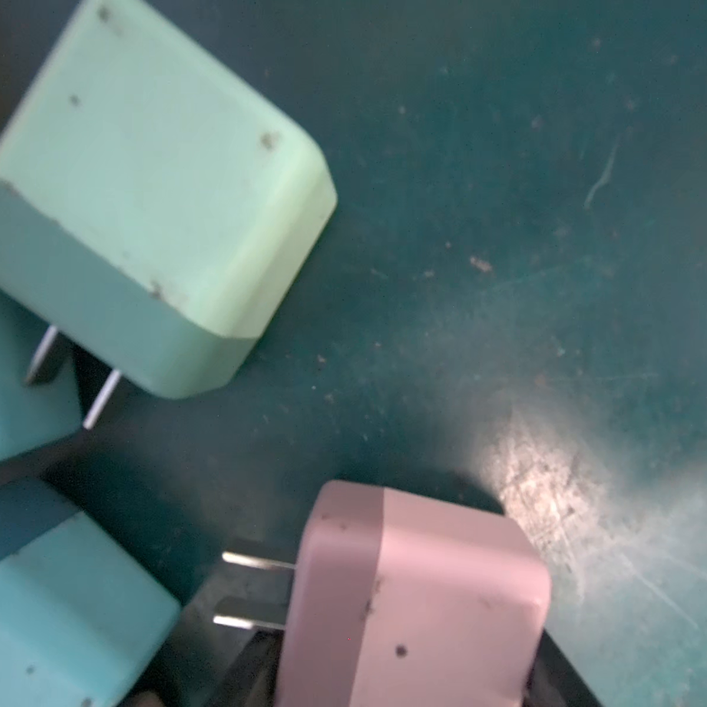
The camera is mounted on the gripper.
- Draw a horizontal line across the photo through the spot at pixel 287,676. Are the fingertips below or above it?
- above
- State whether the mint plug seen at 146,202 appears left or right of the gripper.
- left
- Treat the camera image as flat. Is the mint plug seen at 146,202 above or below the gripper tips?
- above
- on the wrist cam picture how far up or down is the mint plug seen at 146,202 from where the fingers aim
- 8.3 centimeters up
